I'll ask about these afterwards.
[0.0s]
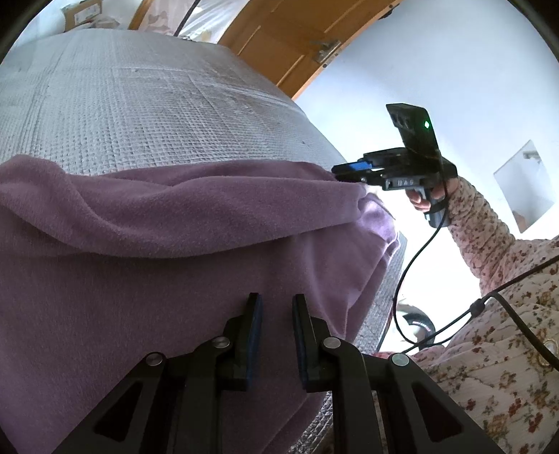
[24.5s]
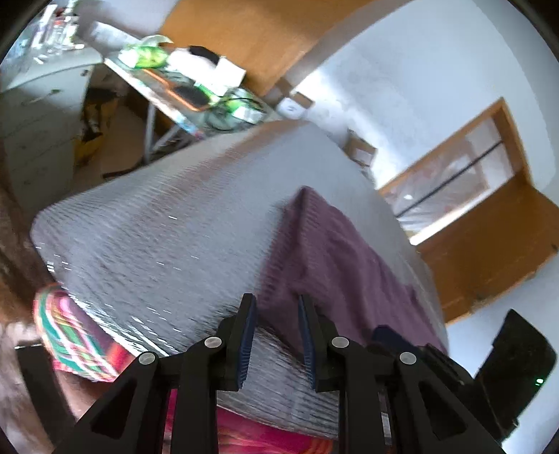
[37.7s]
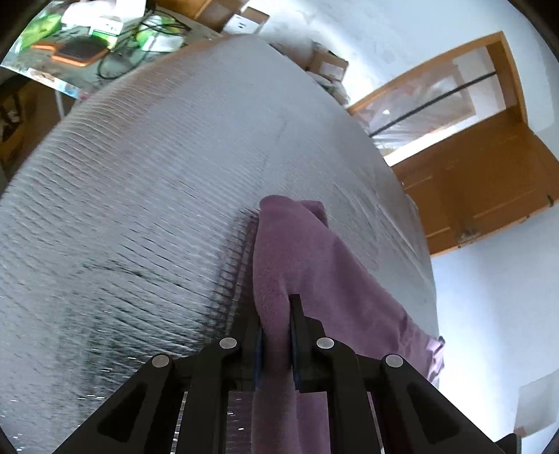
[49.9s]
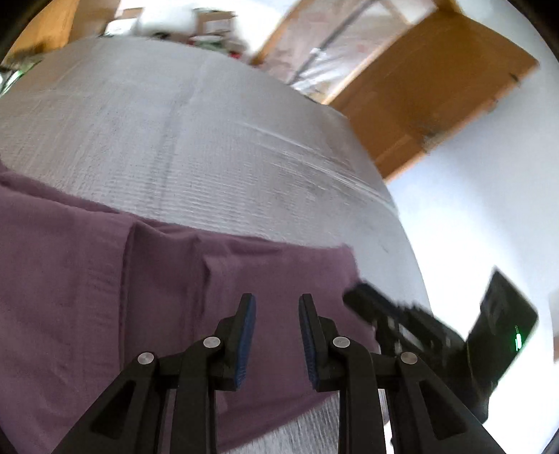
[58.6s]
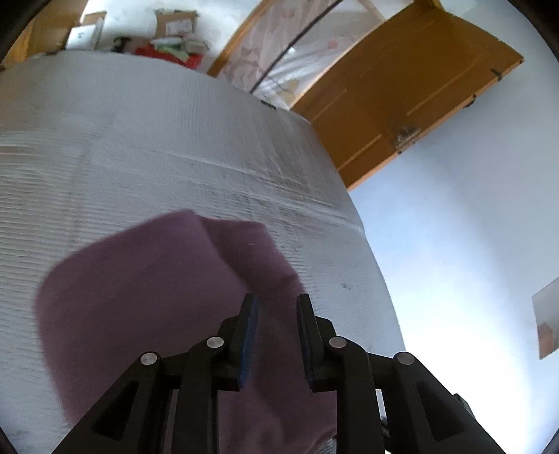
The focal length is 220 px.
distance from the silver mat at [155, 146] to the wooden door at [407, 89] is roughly 1.284 m
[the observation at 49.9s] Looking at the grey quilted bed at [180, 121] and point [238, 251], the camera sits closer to point [238, 251].
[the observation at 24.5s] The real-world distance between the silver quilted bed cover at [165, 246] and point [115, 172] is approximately 0.991 m.
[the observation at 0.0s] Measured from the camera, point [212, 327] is 0.099 m away.
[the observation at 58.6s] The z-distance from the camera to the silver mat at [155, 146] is 0.228 m.
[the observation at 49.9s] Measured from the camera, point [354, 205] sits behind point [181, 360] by 0.281 m.
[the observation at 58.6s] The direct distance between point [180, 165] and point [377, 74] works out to 1.424 m.
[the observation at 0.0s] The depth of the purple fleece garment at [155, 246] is 0.091 m.
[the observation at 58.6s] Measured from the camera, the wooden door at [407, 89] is 0.903 m away.
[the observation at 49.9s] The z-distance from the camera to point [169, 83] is 0.246 m.
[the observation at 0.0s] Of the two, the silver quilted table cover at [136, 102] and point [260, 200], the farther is the silver quilted table cover at [136, 102].
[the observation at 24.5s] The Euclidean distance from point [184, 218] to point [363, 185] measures 0.537 m.
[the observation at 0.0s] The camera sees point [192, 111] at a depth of 0.209 m.
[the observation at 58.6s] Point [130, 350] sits 0.101 m from the camera.
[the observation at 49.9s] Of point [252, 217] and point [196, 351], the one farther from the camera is point [252, 217].
